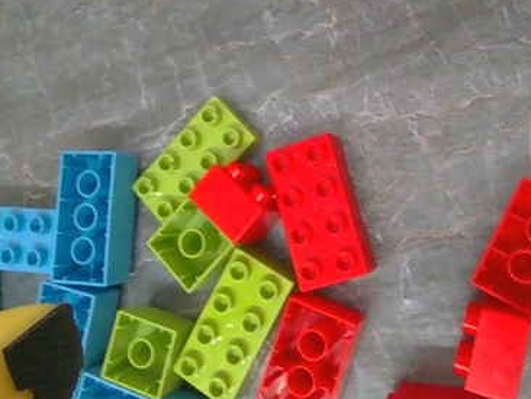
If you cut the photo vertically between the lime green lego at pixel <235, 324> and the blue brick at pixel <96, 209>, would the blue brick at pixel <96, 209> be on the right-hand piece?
no

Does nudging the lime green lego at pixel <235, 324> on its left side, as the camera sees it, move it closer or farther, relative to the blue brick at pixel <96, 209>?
farther

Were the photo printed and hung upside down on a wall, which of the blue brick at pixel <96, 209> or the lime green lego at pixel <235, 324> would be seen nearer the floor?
the blue brick

